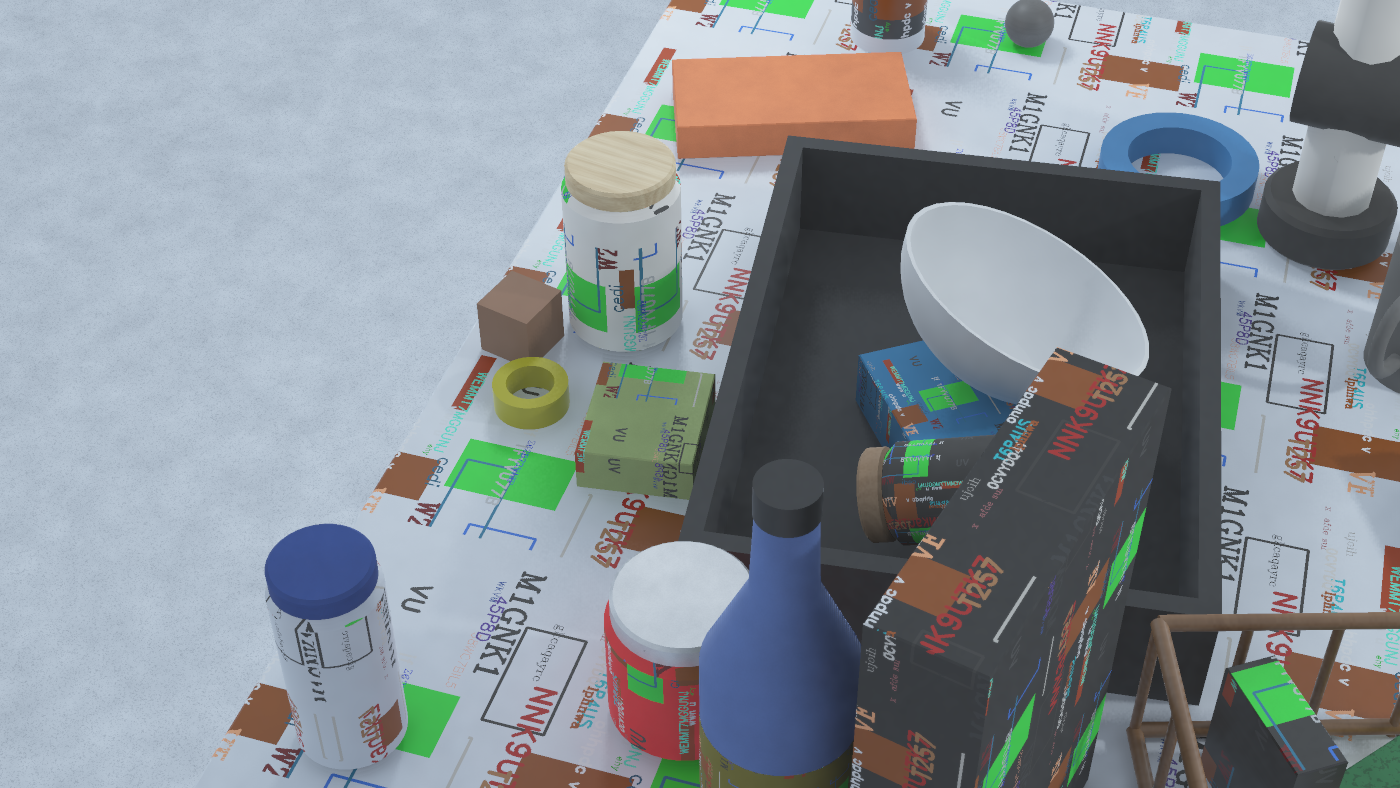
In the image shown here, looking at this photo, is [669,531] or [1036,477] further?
[669,531]

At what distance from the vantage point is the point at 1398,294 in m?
1.271

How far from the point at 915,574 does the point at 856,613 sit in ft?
1.060

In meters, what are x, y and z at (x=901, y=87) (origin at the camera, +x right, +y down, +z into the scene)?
(0.155, -0.236, 1.520)

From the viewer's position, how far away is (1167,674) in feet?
3.304

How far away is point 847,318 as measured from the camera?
1.361m

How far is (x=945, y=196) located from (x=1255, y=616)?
1.493 ft

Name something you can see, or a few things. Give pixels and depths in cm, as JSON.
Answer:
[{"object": "ball", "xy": [1029, 23], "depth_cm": 158.6}, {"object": "bowl", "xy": [1010, 299], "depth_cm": 129.0}]

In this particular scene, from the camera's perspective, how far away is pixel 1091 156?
150.3 centimetres

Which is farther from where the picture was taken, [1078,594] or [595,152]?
[595,152]

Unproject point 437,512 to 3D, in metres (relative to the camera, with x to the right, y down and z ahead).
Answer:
(-0.164, 0.074, 1.232)

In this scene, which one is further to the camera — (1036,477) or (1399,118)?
(1399,118)

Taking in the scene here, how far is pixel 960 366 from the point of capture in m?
1.179

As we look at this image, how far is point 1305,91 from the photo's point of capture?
1329mm

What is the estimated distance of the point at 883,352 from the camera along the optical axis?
1273 mm

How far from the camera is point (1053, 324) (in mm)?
1283

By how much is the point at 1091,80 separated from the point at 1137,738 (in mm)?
663

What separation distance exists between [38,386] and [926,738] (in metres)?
1.818
